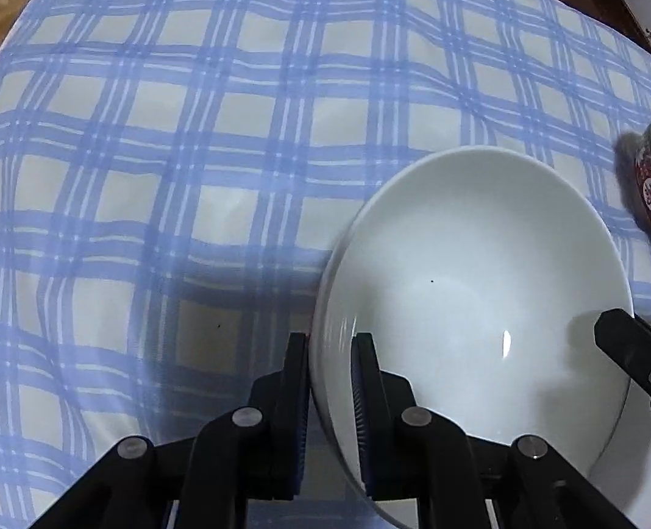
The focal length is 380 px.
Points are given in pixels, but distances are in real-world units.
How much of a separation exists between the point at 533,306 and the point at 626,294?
46mm

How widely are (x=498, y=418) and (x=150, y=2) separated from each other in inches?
12.11

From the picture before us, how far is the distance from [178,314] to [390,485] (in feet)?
0.37

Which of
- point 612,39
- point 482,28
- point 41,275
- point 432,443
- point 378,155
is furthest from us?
point 612,39

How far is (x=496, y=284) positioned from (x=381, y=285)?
55mm

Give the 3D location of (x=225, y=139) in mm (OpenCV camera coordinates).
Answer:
(-50, -62, 176)

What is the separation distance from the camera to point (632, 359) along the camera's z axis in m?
0.11

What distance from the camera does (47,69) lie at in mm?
154

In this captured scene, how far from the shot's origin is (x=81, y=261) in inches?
5.42

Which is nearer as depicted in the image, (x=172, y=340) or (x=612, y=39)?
(x=172, y=340)

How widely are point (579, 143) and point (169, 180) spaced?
25.2cm

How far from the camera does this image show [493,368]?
15.7 cm

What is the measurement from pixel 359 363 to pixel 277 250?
77 mm

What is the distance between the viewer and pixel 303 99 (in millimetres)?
183

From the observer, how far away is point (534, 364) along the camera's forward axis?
5.97 inches

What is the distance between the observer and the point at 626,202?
0.20 m

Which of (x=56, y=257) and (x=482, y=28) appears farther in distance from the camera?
(x=482, y=28)

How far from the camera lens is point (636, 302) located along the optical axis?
0.17m

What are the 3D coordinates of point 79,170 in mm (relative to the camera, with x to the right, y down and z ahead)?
(-118, -44, 149)

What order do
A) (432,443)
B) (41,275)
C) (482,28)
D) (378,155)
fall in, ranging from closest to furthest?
(432,443)
(41,275)
(378,155)
(482,28)

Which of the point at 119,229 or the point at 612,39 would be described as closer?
the point at 119,229

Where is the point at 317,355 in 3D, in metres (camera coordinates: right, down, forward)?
(-0.002, 0.024, 0.096)

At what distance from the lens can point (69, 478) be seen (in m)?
0.13
